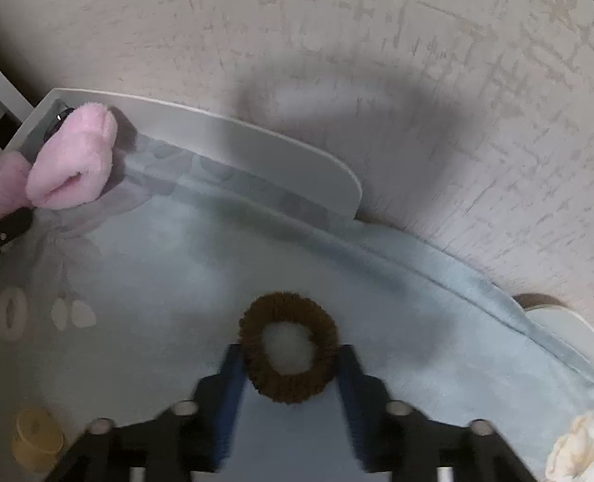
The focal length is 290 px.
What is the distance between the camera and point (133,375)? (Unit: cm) 11.8 centimeters
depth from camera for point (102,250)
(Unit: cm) 14.3 centimeters
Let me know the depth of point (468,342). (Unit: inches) 4.6 inches
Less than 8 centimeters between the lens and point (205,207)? No
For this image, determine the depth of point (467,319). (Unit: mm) 120 millimeters
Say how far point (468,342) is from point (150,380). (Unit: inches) 6.2 inches
